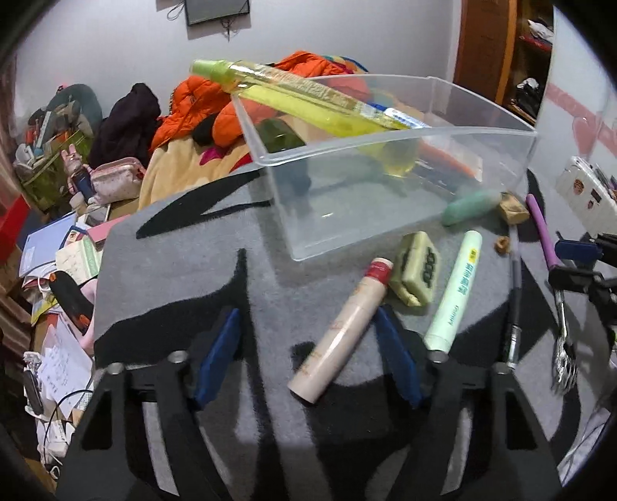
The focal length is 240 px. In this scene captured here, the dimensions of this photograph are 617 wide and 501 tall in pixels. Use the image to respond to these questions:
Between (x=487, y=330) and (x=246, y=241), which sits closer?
(x=487, y=330)

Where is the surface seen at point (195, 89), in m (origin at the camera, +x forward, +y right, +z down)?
(0.541, -0.346, -0.486)

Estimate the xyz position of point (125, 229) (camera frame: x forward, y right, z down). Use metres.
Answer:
(0.166, -0.166, -0.017)

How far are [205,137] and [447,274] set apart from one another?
1.983ft

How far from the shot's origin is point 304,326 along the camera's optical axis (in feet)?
0.388

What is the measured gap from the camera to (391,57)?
142.1cm

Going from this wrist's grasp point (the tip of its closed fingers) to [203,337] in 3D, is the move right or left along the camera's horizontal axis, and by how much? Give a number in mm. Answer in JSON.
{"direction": "left", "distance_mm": 42}

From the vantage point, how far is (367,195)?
11.9 centimetres

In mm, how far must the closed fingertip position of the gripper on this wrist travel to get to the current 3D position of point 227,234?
78

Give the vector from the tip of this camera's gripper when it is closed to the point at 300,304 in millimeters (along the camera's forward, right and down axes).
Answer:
(-6, -4, -5)

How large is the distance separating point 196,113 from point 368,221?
0.647m

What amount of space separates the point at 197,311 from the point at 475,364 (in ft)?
0.524

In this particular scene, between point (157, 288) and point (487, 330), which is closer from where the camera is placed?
point (487, 330)

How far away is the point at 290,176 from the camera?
9.4 cm

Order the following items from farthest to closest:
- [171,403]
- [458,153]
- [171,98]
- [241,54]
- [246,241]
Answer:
1. [241,54]
2. [171,98]
3. [246,241]
4. [458,153]
5. [171,403]

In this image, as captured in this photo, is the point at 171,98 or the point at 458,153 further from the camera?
the point at 171,98

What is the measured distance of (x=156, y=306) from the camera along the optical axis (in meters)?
0.124

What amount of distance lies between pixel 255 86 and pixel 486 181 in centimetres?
20.5

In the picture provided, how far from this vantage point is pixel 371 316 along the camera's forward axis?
0.371ft

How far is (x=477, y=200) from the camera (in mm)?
144

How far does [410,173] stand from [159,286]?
0.557ft

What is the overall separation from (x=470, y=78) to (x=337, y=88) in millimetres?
2350

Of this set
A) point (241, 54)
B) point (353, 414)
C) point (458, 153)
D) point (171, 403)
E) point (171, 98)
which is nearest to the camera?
point (171, 403)

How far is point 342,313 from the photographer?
11.2 cm

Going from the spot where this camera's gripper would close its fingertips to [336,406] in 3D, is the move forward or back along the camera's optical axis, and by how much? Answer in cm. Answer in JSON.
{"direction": "back", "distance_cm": 3.8}

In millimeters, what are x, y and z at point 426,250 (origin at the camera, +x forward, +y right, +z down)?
(116, 63, 1)

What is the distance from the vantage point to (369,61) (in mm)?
1434
